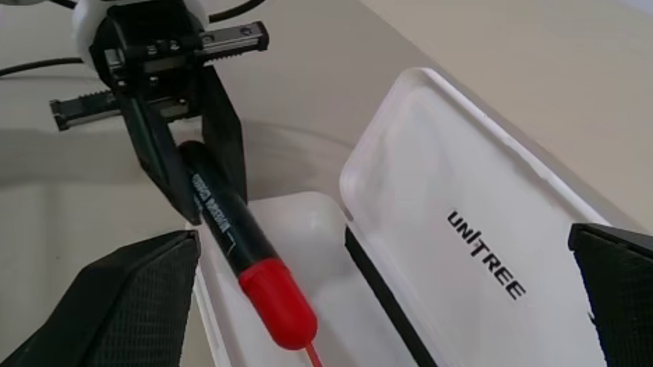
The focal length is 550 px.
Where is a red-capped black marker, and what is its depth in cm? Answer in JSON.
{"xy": [268, 283], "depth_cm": 19.4}
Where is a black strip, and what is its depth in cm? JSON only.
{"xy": [388, 303], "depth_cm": 27.9}
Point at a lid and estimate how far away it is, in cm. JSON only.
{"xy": [463, 221], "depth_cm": 24.9}
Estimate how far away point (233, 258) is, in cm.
20.5
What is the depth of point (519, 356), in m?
0.218
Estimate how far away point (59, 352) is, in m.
0.061
